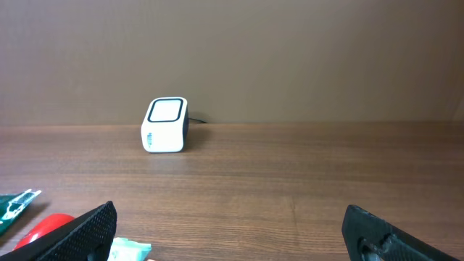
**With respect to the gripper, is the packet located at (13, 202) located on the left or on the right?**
Hmm, left.

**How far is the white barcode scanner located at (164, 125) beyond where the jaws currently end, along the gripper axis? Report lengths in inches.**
Roughly 14.9 inches.

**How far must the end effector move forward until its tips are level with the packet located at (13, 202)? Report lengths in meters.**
About 0.199 meters, forward only.

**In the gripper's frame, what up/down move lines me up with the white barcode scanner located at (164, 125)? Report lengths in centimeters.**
It's 12.6 centimeters down.

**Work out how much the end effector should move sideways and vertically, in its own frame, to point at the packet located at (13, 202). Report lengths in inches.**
Move the gripper 12.8 inches to the left and 6.8 inches down.

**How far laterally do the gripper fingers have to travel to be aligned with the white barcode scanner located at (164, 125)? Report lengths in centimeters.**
Best guess: 13.9 centimeters to the left.

